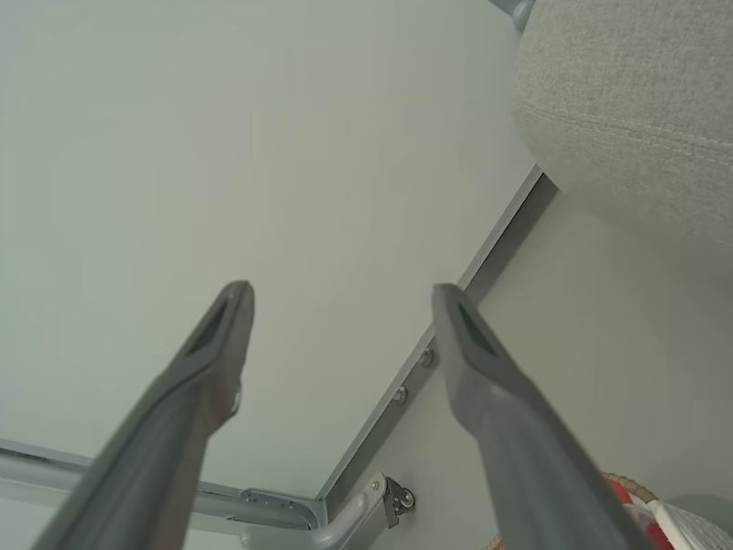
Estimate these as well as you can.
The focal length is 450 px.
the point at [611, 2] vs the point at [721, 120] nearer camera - The point at [721, 120]
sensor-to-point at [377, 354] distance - 82.1 cm
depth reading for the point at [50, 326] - 65.5 cm
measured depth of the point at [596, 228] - 66.6 cm
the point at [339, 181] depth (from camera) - 65.9 cm
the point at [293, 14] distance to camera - 54.6 cm
